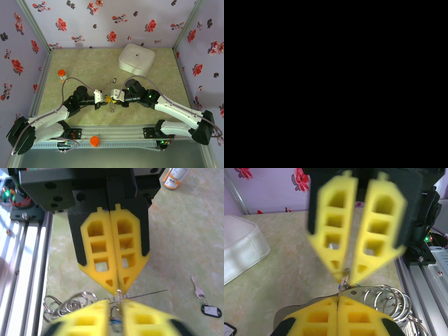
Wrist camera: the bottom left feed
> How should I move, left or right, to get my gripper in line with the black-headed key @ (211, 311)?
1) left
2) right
2
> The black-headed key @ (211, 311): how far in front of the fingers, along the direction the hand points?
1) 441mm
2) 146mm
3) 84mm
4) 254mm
2
